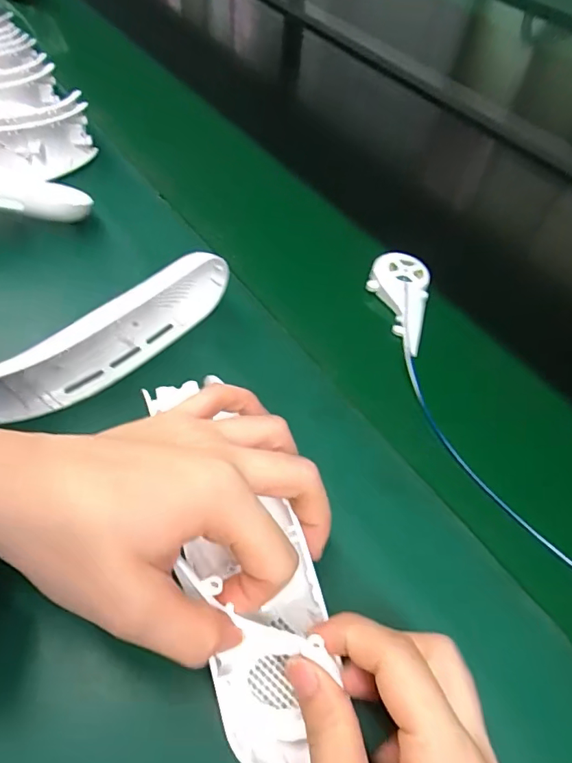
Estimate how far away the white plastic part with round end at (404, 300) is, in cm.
37.8
